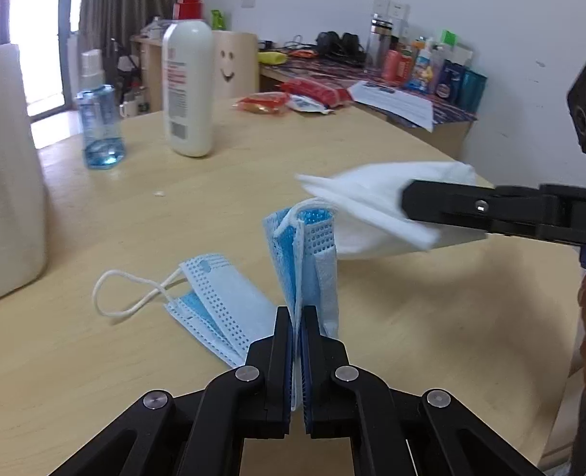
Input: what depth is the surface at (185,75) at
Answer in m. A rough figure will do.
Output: about 0.23 m
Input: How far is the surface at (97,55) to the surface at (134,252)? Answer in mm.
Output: about 199 mm
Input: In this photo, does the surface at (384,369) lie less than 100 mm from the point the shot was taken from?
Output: nope
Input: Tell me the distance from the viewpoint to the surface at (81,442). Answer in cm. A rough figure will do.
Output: about 9 cm
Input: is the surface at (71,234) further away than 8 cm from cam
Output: yep
